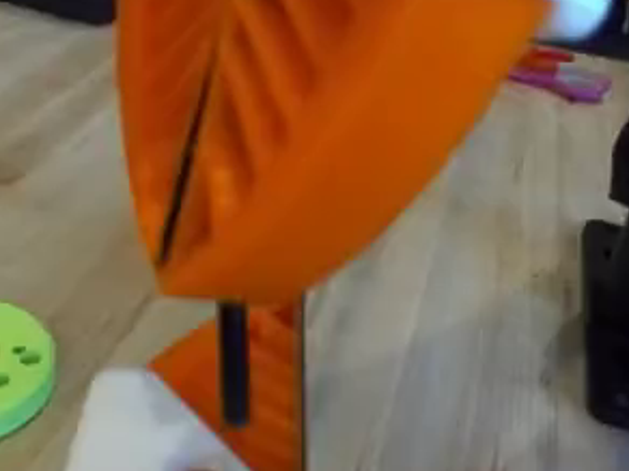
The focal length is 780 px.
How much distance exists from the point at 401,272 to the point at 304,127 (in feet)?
1.374

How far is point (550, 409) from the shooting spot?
412 mm

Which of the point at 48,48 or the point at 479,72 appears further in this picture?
the point at 48,48

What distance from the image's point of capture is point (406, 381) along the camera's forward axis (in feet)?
1.366

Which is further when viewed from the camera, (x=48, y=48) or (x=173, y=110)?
(x=48, y=48)

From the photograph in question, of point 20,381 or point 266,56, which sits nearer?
point 266,56

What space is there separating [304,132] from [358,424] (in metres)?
0.318

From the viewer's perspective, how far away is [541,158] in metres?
0.666

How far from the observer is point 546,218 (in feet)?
1.910

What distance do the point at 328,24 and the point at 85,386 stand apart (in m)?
0.333

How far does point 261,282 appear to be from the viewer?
10.1 cm

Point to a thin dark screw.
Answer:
[235,360]

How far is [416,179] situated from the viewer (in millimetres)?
93

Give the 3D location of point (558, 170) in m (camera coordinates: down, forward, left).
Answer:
(-0.052, 0.650, -0.200)

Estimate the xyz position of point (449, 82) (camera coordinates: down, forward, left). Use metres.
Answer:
(-0.016, 0.084, -0.014)

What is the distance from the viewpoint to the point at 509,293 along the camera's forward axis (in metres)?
0.497

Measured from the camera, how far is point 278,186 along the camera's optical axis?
9.1cm

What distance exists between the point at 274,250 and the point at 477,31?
35mm
